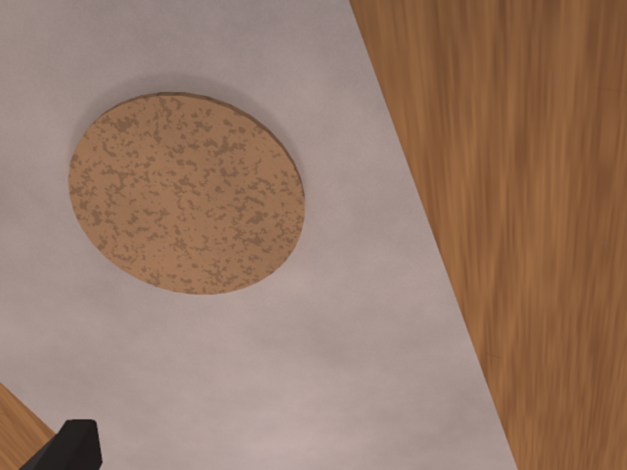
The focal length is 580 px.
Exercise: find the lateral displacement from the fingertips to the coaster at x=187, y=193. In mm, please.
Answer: 68 millimetres left
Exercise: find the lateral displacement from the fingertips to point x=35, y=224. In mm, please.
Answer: 142 millimetres left
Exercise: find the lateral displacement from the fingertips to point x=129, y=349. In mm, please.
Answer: 114 millimetres left
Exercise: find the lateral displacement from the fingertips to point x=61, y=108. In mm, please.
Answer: 115 millimetres left
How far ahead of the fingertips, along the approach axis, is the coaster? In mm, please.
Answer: 158 millimetres
